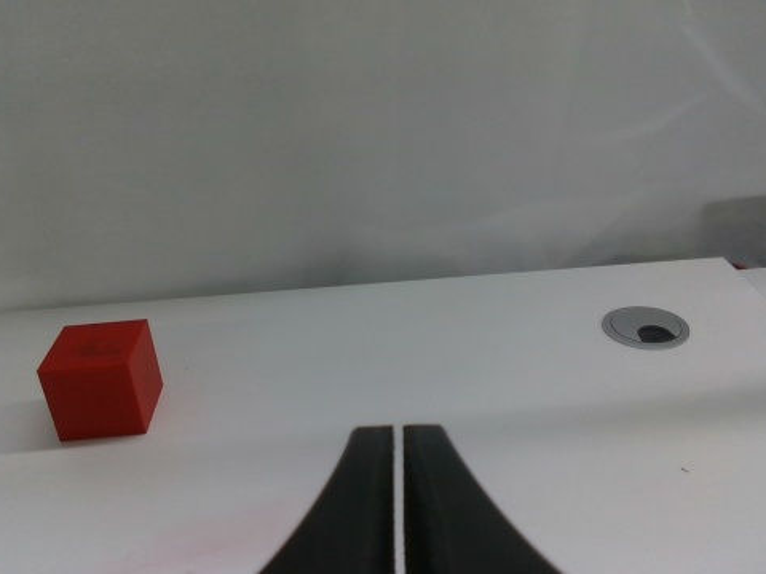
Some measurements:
To avoid crossing, the arm entering from the image's right edge should take which object, the round grey grommet or the red cube located at [101, 380]?
The round grey grommet
If the photo were flipped horizontally, which side would the round grey grommet be on, left or right?
Left
